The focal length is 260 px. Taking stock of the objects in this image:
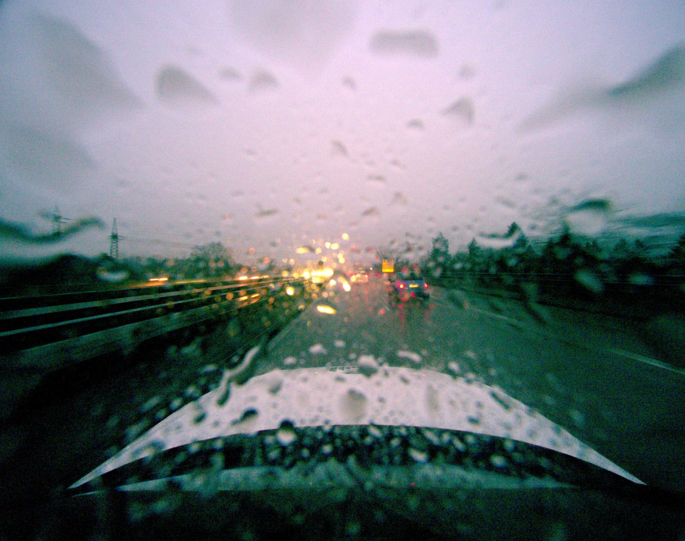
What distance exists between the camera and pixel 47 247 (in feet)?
95.2

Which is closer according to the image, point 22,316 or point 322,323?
point 22,316

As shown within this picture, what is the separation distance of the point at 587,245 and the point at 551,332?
19231 mm

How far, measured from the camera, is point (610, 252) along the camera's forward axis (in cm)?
1830

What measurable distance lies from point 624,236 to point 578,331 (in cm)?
1480

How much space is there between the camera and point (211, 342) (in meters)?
5.13

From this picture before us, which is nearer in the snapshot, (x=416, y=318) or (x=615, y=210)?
(x=416, y=318)

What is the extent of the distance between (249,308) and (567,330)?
7800 mm

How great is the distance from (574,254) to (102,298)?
24527 mm

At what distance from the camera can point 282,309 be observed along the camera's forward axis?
9.49 metres

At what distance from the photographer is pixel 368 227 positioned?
231 feet

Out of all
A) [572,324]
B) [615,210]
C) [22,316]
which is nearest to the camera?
[22,316]

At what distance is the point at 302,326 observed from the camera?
23.3ft

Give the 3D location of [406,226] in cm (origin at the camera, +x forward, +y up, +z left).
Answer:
(6905, 1140, -1600)

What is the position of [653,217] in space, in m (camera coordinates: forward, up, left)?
(16.03, 3.17, -19.18)

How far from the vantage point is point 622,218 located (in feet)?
53.4

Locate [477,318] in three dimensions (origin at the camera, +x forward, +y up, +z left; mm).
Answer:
(7796, -1492, -3952)

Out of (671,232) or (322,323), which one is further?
(671,232)

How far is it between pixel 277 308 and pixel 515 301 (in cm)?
1105

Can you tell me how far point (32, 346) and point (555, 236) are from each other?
2422 cm

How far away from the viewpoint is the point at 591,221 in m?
18.1

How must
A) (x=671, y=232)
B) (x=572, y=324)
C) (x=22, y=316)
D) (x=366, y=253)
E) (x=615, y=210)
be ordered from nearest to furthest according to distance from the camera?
(x=22, y=316) → (x=572, y=324) → (x=671, y=232) → (x=615, y=210) → (x=366, y=253)

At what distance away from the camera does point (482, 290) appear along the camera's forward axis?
16870 millimetres
